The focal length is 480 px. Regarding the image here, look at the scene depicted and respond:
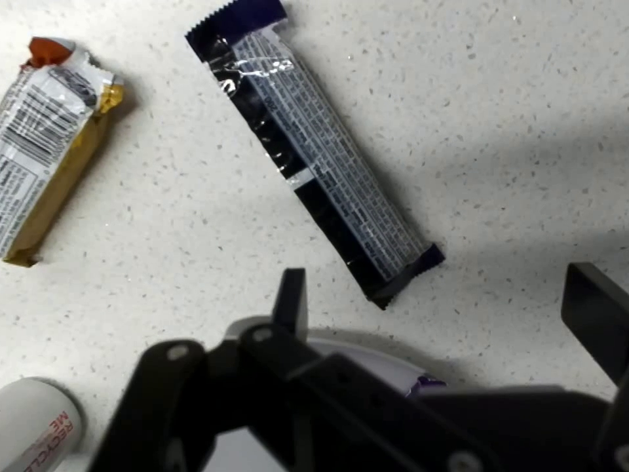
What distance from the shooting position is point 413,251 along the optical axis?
23.5cm

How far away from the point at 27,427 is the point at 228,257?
146 millimetres

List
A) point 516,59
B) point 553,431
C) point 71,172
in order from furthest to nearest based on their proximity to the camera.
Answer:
point 71,172 → point 516,59 → point 553,431

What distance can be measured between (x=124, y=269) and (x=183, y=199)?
56 mm

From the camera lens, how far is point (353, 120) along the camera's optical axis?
23.3 cm

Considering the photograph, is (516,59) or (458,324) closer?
(516,59)

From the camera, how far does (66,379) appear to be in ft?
1.012

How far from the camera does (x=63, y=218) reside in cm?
27.2

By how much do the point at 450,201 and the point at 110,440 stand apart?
0.195 meters

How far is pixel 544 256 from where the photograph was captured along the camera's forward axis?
0.798 ft

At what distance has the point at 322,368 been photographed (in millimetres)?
94

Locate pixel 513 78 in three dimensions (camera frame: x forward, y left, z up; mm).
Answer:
(217, -93, 74)

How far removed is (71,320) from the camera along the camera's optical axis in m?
0.293

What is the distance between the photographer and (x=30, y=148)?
0.762 feet

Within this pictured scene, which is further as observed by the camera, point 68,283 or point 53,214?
point 68,283

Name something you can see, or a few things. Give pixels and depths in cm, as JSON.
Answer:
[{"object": "dark-wrapped bar", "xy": [315, 158], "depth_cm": 22.3}]

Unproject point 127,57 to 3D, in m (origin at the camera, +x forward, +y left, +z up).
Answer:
(0.238, 0.090, 0.087)

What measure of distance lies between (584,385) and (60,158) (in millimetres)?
302
